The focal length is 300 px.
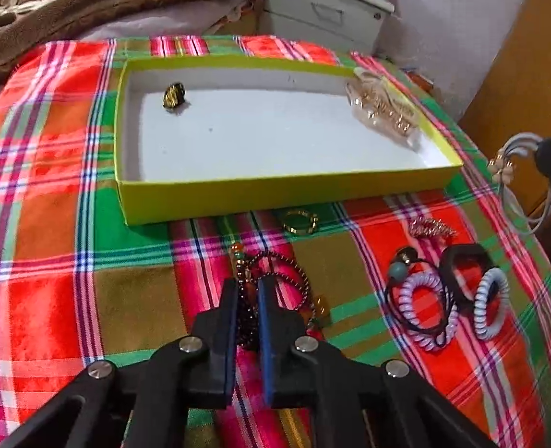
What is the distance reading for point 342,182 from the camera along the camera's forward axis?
180 millimetres

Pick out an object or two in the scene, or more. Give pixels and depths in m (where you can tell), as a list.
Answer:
- small pink-gold clip (431,225): 0.212 m
- gold ring (299,221)
- gold charm (498,168)
- yellow-green tray (280,189): 0.165 m
- black band (467,269)
- dark ring (174,96)

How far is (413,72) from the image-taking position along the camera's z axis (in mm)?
1064

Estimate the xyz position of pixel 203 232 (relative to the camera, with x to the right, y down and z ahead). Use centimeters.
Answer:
(-4.0, 0.5, 16.1)

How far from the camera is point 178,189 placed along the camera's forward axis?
13.7 cm

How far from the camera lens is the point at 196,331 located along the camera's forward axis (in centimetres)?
8.8

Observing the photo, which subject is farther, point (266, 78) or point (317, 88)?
point (317, 88)

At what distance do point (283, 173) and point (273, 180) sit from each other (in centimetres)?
5.0

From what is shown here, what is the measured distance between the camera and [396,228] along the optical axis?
20.4cm

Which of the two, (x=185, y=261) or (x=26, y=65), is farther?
(x=26, y=65)

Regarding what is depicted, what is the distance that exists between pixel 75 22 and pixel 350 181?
49.5cm

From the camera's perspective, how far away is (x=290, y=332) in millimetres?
87

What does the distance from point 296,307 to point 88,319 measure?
105mm

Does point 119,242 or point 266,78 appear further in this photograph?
point 266,78

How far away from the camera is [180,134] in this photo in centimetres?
20.0

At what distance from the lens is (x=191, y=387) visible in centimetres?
6.6

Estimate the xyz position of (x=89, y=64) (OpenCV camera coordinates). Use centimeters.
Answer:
(-18.5, -16.2, 22.3)

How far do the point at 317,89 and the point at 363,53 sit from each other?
2.281 feet
